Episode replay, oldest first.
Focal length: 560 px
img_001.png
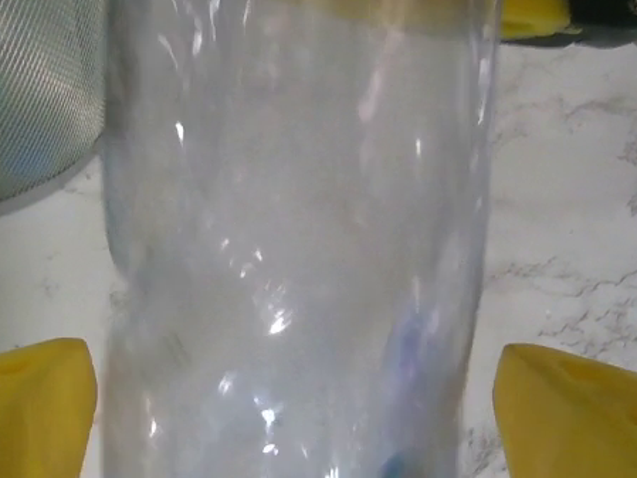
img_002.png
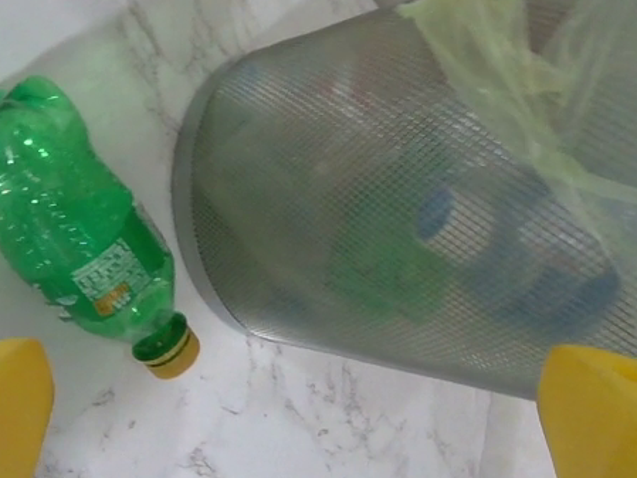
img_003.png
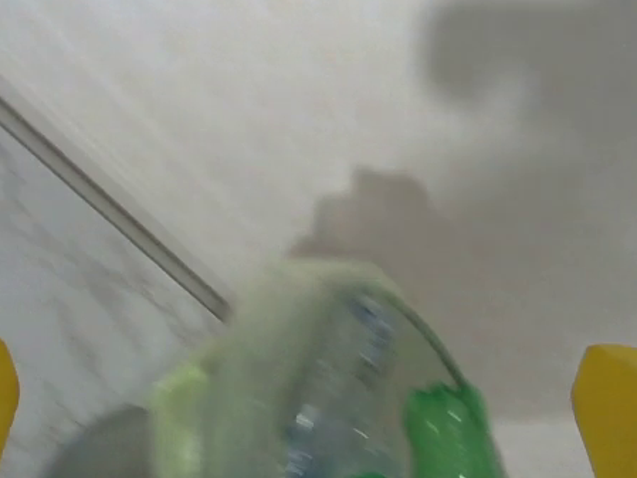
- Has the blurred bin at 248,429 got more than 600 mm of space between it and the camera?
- no
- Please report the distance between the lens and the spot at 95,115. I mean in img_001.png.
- 336 mm
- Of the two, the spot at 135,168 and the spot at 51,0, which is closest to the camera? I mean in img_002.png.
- the spot at 51,0
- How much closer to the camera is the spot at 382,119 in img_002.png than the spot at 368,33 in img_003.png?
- 203 mm
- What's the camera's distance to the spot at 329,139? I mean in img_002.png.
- 267 mm
